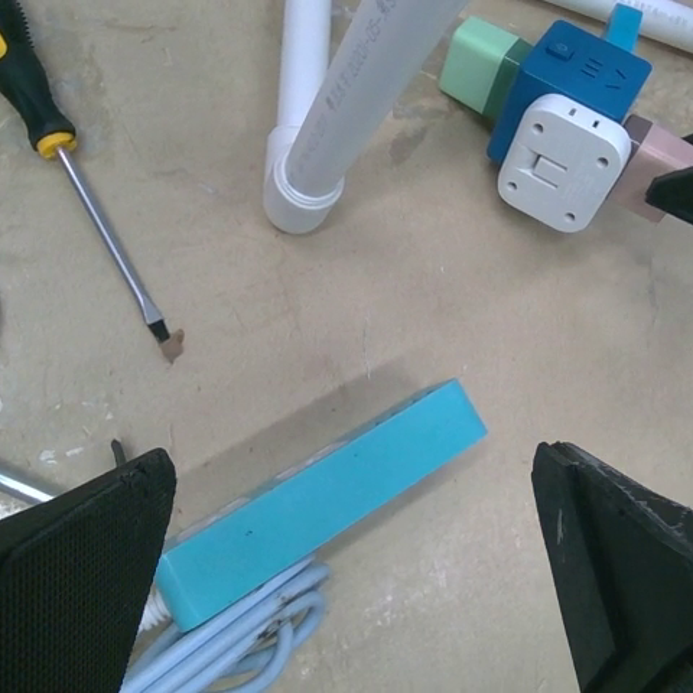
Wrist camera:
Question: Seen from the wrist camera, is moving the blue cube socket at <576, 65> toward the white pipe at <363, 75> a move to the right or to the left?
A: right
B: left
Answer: B: left

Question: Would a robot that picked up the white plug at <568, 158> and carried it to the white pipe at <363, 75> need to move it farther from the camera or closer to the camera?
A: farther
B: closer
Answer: B: closer

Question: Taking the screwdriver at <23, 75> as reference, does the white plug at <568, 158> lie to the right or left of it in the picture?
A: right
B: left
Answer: A: right

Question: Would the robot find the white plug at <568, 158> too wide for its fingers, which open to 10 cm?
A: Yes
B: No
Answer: B: No

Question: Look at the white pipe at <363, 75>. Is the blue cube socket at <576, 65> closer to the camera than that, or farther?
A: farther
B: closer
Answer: A: farther

